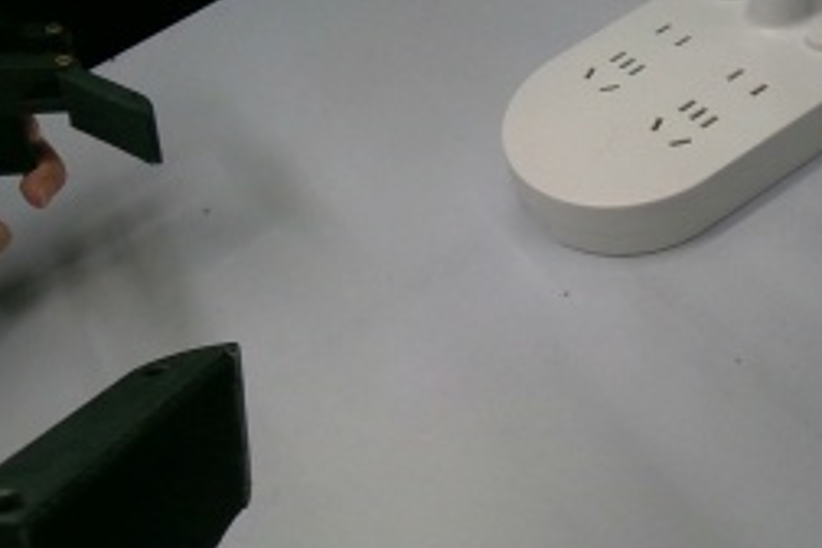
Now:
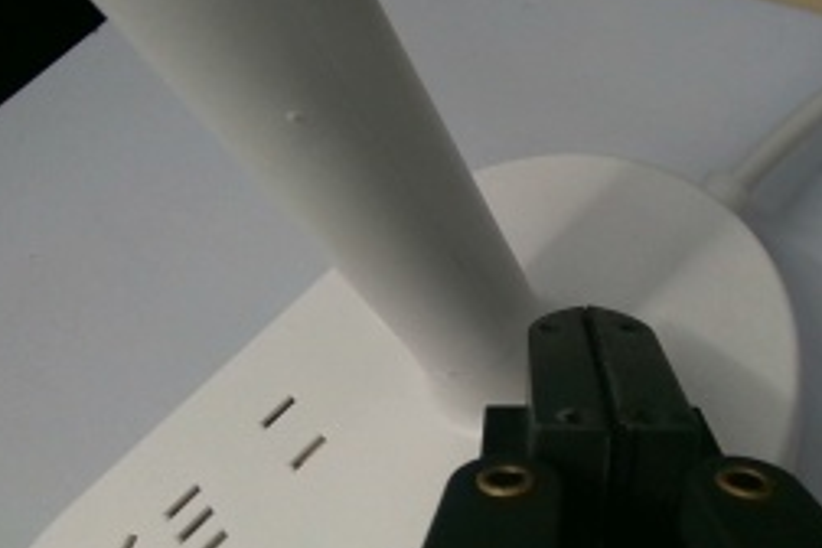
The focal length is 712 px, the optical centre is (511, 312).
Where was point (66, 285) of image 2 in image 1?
[457, 7]
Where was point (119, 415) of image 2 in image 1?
[514, 64]
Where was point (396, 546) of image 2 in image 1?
[733, 66]
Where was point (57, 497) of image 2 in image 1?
[482, 95]
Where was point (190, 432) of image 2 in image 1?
[615, 35]
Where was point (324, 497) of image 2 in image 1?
[695, 53]
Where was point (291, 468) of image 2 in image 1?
[676, 45]
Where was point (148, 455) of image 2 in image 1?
[592, 42]
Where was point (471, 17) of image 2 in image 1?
out of view
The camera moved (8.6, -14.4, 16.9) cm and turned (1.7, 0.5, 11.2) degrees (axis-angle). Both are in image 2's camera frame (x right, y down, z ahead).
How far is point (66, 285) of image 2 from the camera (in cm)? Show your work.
Match in image 1: (457, 7)
Lens distortion: small
Corrected for the turn = (457, 7) rotated by (-1.7, -0.5, -11.2) degrees = (396, 48)
Parallax in x = 396 - 66 = 330 px
Pixels from centre = 396 - 511 = -115 px
Depth = (focal length · move right - pixels from centre · move ahead) / parallax = (712 · 8.6 - (-115) · 16.9) / 330 = (6123.2 - (-1943.5)) / 330 = 8066.7 / 330 = 24.4 cm
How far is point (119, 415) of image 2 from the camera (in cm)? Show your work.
Match in image 1: (514, 64)
Lens distortion: small
Corrected for the turn = (514, 64) rotated by (-1.7, -0.5, -11.2) degrees = (462, 92)
Parallax in x = 462 - 119 = 343 px
Pixels from centre = 462 - 511 = -49 px
Depth = (focal length · move right - pixels from centre · move ahead) / parallax = (712 · 8.6 - (-49) · 16.9) / 343 = (6123.2 - (-828.1)) / 343 = 6951.3 / 343 = 20.3 cm
